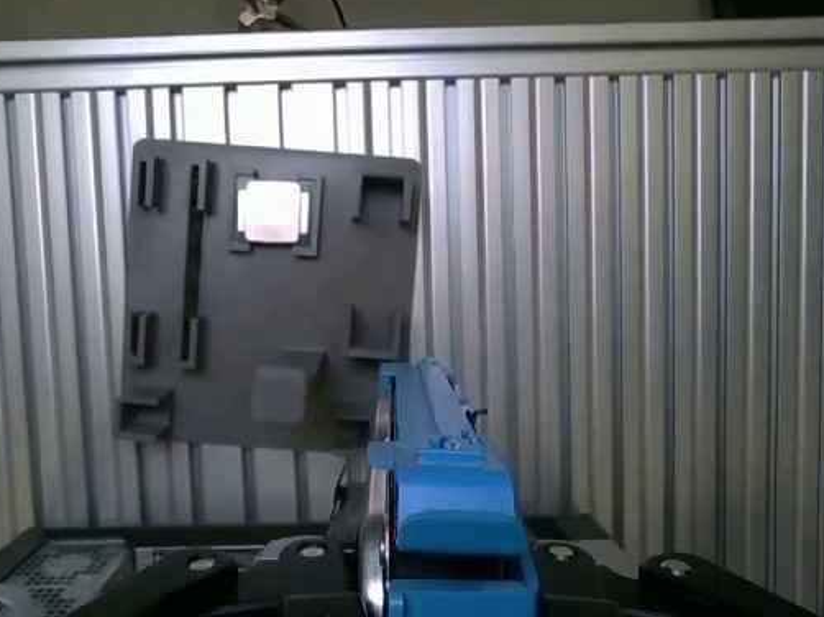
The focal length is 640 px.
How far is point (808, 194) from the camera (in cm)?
47.4
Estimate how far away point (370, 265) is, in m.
0.46
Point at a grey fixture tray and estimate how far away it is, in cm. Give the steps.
Location: (273, 258)
Opposite edges: (257, 445), (278, 151)
Apparent span = sqrt((278 - 257)^2 + (445 - 151)^2) = 295 px
Physical span ≈ 21.4 cm
Distance = focal length * physical span / apparent span = 640 * 21.4 / 295 = 46.4 cm
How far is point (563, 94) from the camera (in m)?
0.47
